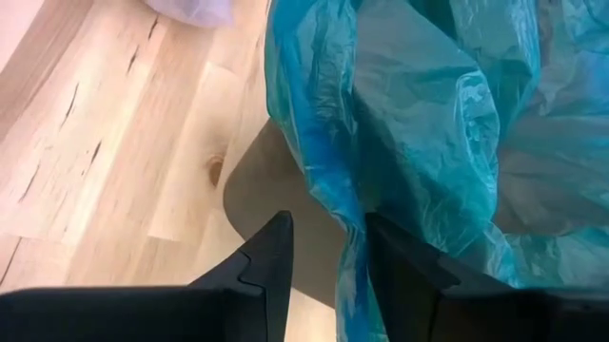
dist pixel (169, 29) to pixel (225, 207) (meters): 0.182
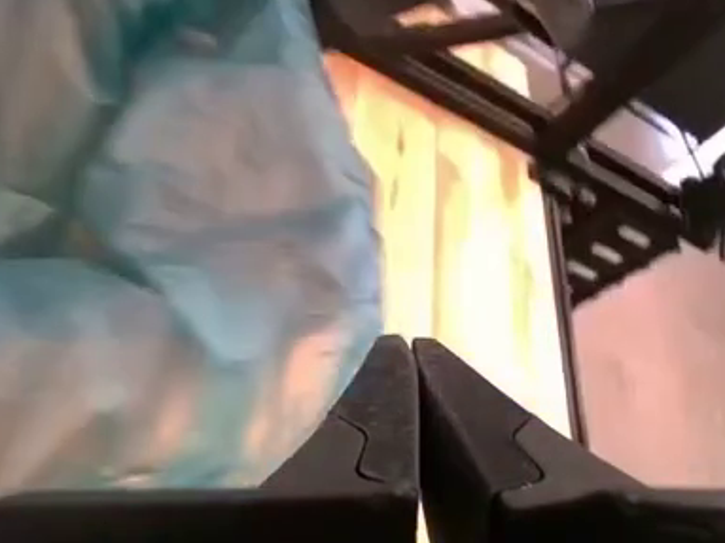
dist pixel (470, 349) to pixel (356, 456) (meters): 0.443
